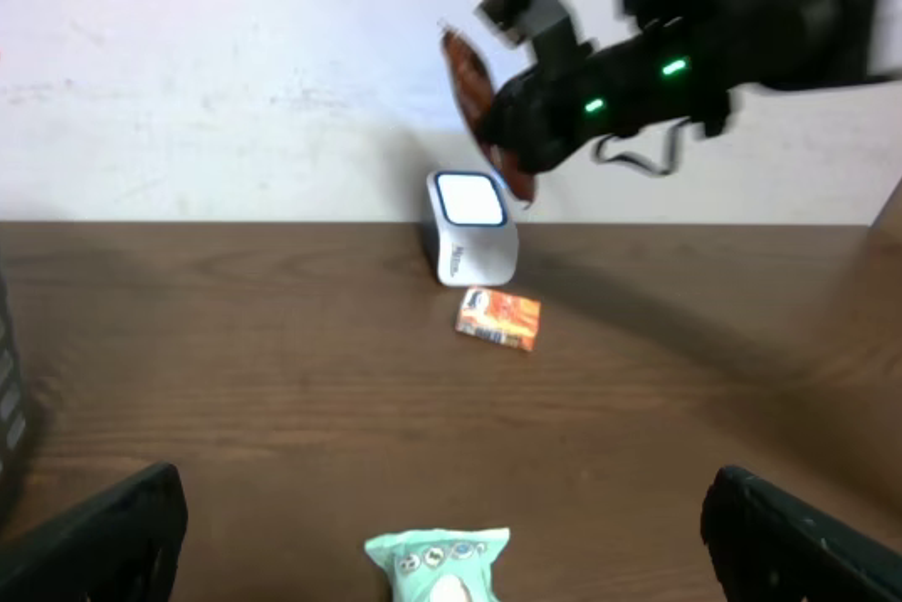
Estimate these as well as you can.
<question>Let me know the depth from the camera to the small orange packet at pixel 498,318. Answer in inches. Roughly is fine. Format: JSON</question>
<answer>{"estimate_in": 21}</answer>
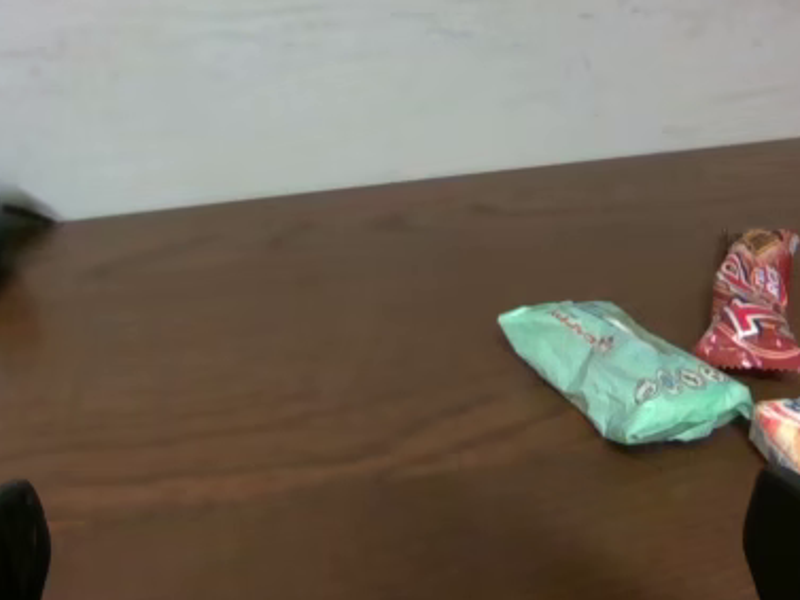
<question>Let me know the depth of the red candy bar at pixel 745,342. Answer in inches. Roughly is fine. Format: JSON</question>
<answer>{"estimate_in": 14}</answer>
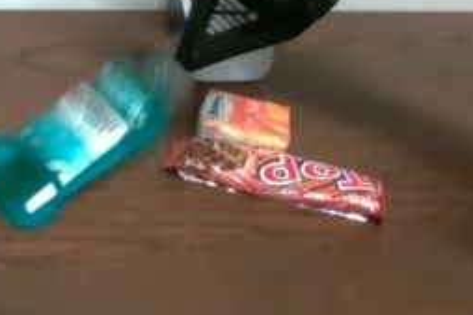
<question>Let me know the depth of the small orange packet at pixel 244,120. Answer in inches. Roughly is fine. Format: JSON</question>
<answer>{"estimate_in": 20}</answer>
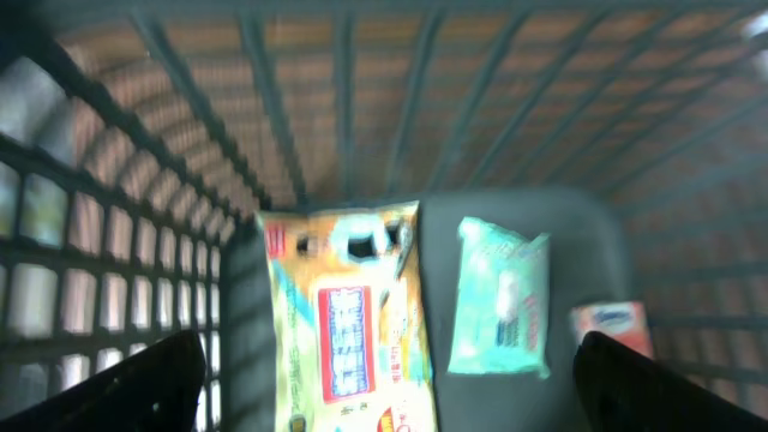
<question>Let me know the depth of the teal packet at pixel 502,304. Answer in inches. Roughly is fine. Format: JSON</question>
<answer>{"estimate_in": 13}</answer>
